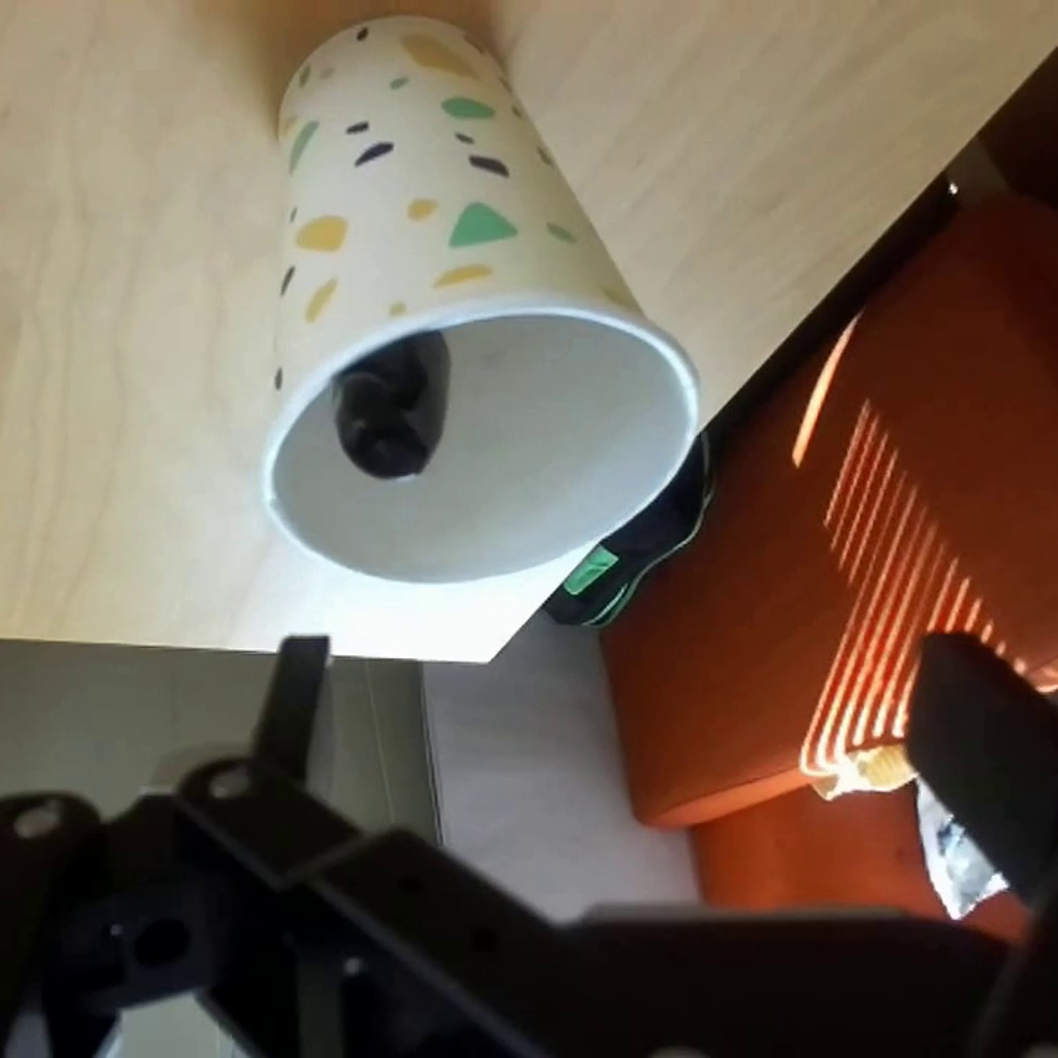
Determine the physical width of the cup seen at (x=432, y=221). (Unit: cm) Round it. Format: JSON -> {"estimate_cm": 7}
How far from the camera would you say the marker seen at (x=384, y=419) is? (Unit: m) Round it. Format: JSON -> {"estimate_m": 0.17}
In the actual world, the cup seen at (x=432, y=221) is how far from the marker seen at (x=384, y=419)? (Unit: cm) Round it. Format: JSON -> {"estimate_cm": 5}
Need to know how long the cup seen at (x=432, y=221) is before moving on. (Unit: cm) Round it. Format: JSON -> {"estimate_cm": 11}
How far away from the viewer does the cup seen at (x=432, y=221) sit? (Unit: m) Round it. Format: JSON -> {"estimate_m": 0.20}
